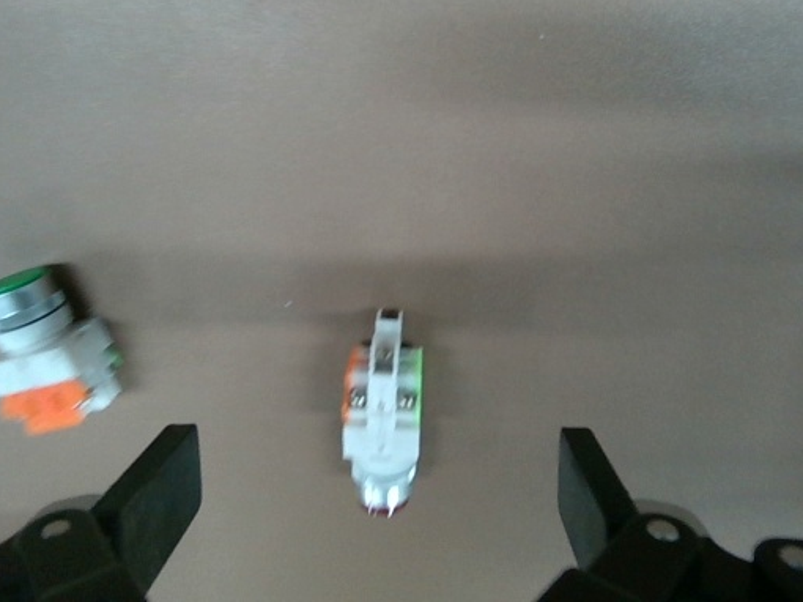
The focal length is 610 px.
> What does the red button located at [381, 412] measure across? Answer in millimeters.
About 31 millimeters across.
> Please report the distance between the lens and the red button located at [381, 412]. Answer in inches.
Close to 9.3 inches.
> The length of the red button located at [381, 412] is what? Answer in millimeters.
I'd say 86 millimeters.
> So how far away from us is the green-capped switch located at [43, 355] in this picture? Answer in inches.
It's roughly 9.4 inches from the lens.
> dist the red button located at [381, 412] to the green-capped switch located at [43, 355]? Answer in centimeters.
I get 13.5 centimeters.
